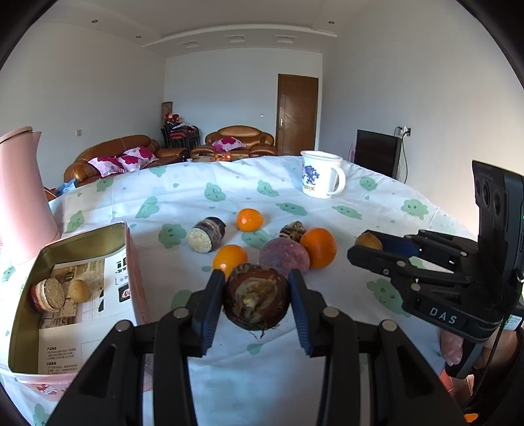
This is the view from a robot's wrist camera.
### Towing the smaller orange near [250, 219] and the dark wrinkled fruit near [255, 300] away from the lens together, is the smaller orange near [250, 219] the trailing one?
no

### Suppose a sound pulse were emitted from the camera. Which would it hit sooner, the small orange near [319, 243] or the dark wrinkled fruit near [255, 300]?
the dark wrinkled fruit

